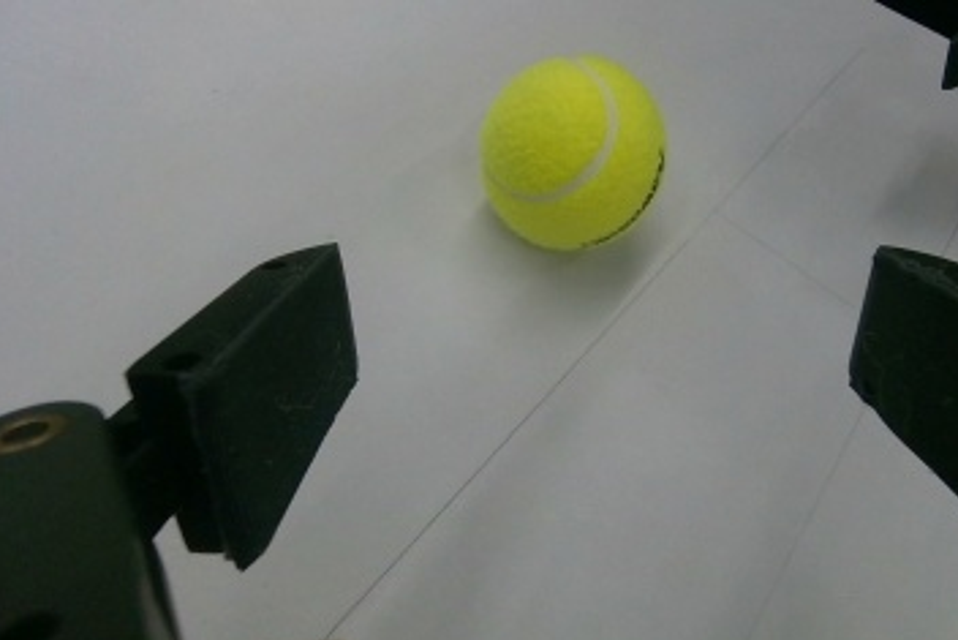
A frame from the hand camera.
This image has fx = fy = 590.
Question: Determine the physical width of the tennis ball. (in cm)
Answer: 6.0 cm wide.

